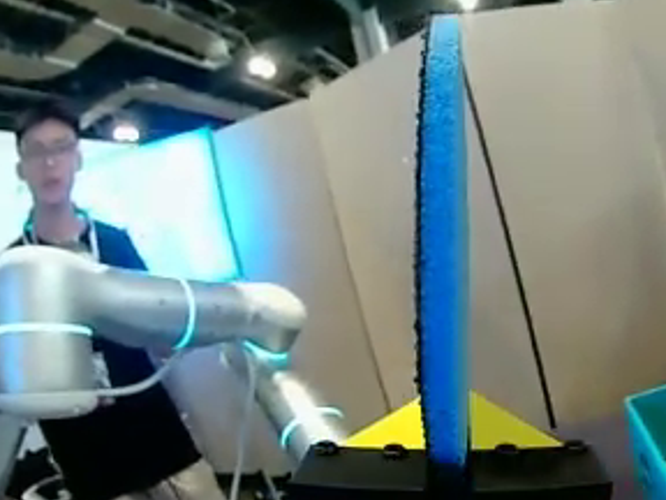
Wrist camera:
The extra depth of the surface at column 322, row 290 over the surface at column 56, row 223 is 1.2 m.
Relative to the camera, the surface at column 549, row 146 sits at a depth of 1.5 m.
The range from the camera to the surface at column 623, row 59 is 1.5 m.
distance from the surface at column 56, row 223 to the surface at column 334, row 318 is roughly 1.4 m
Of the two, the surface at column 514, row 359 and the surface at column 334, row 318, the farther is the surface at column 334, row 318.
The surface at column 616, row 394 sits 1.5 m from the camera.
